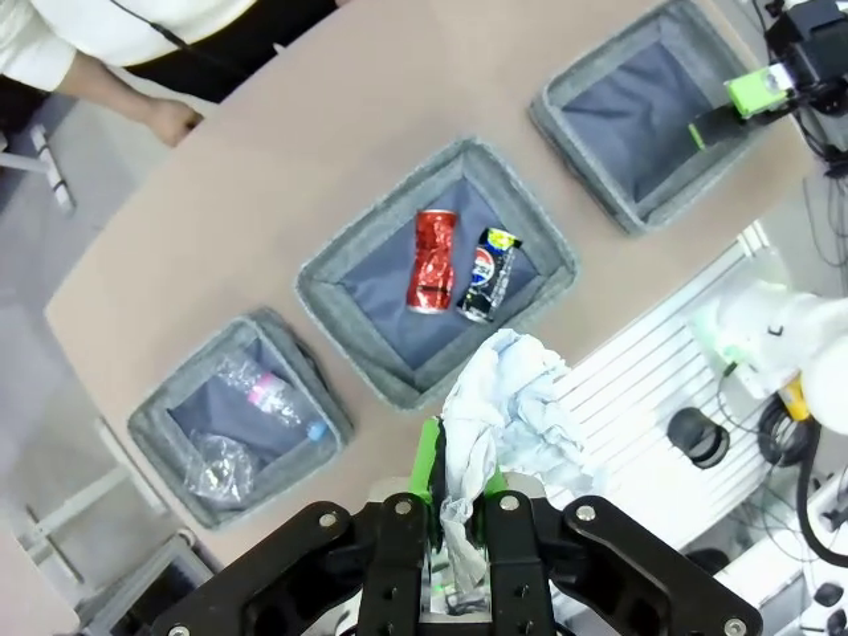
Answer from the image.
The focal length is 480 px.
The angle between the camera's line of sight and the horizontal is 81 deg.
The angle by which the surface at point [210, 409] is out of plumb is 89 deg.
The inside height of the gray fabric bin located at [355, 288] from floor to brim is 6.7 cm.
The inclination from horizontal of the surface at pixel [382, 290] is 1 deg.
